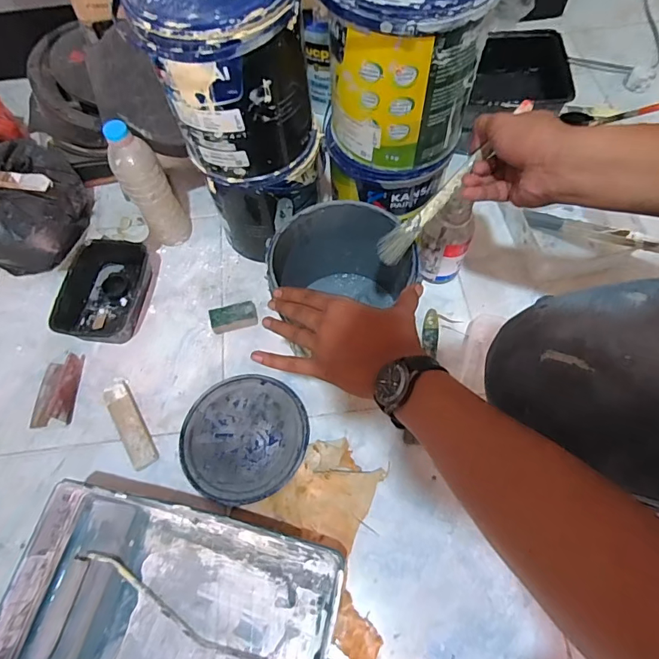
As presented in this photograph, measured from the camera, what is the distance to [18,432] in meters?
0.648

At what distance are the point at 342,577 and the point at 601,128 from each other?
51.2cm

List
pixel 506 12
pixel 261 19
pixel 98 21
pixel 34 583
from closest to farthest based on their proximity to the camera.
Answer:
pixel 261 19
pixel 34 583
pixel 98 21
pixel 506 12

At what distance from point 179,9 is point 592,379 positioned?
48.1cm

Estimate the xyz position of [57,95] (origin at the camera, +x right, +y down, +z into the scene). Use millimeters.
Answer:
(-463, -397, 757)

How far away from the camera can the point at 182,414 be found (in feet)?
2.144

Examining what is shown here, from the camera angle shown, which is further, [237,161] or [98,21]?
[98,21]

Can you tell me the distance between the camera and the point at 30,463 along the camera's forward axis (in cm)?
62.9

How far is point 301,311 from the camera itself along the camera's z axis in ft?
1.565

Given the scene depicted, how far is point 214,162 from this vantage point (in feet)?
1.860

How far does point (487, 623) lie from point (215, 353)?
0.511 m

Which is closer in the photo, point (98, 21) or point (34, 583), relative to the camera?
point (34, 583)

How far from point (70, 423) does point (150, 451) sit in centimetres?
14.4

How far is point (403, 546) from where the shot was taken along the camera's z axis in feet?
1.869

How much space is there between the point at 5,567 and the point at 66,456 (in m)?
0.145

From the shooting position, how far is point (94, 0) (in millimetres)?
627

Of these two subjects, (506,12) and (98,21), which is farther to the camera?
(506,12)

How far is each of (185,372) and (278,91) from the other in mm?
415

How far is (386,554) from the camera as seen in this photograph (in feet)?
1.850

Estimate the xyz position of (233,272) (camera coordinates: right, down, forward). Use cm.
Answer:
(-16.3, -9.7, 75.8)

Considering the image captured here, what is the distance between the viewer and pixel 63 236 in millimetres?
749

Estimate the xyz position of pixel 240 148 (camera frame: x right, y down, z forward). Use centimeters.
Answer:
(-10.8, -22.0, 54.1)

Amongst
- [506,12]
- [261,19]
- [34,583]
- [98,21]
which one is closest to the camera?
[261,19]
